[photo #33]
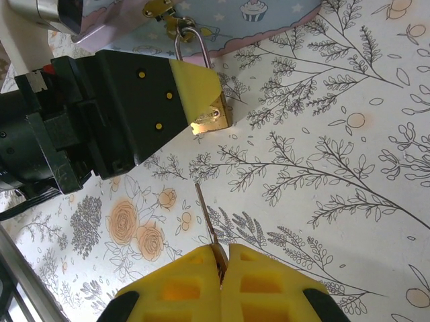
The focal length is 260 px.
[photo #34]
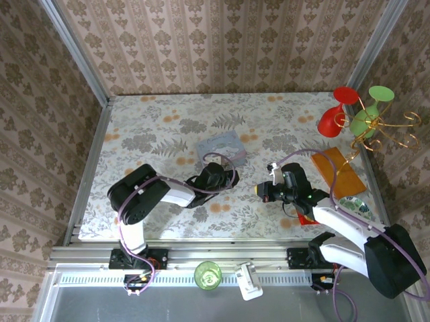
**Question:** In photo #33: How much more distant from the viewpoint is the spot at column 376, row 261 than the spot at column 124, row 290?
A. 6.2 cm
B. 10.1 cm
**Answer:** A. 6.2 cm

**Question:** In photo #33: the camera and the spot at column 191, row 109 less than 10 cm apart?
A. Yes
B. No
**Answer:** B. No

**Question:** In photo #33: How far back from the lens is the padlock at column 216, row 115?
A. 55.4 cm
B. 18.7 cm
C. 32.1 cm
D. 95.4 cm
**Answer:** B. 18.7 cm

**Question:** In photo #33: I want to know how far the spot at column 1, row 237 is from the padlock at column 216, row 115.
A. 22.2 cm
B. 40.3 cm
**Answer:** B. 40.3 cm

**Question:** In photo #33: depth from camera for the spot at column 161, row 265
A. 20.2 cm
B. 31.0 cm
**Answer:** A. 20.2 cm

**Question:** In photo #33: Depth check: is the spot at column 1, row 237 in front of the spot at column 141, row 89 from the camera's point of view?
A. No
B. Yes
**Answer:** A. No

